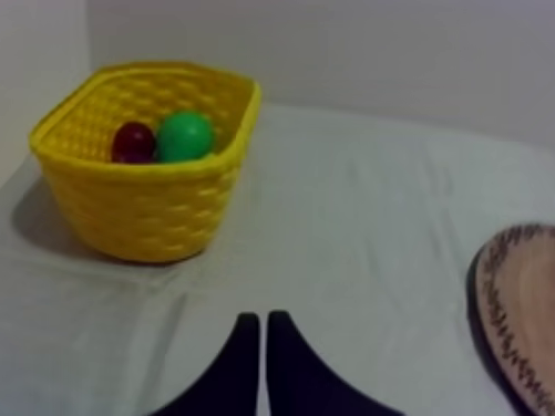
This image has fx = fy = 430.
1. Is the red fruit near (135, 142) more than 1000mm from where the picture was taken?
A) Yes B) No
B
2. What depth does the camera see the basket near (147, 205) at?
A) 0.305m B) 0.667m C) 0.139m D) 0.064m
A
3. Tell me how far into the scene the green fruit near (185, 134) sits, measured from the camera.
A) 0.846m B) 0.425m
B
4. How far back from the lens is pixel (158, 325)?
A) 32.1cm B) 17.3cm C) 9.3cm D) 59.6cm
A
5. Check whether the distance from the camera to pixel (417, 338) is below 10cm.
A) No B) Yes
A
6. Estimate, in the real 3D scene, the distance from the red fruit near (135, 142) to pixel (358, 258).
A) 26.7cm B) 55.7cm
A
